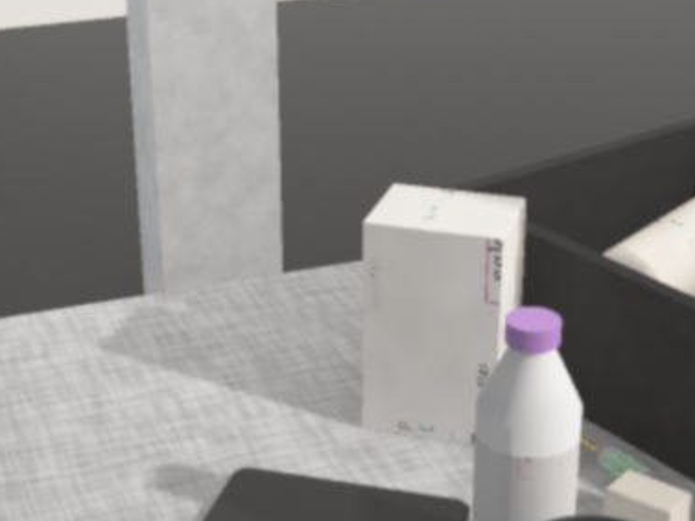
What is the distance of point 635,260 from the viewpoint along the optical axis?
3.363ft

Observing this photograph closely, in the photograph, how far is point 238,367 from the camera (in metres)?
1.115

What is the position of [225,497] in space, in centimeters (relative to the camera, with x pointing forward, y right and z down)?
(93.9, -7.7, 15.0)

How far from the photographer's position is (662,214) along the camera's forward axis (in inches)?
49.74

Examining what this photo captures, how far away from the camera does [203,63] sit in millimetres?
2876

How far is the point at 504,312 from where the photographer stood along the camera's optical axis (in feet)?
3.211

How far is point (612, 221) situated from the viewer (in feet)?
4.029

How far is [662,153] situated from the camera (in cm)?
123.7

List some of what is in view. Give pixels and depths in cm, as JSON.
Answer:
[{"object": "block", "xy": [649, 503], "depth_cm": 90.3}, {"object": "bottle", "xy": [520, 450], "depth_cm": 80.5}]

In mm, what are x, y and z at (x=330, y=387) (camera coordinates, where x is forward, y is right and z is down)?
(1086, -12, 93)

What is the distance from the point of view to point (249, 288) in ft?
4.073
